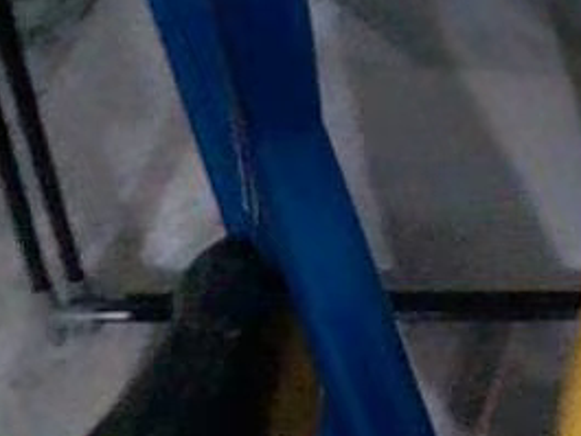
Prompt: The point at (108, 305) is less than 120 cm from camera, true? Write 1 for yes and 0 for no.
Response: 1

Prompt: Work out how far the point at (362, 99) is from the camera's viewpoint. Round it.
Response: 94 cm

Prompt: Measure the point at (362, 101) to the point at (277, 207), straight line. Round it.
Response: 86 cm

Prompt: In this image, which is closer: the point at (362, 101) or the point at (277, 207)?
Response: the point at (277, 207)

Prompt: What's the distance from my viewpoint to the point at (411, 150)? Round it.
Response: 90 cm

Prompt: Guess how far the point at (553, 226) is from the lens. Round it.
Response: 82 cm

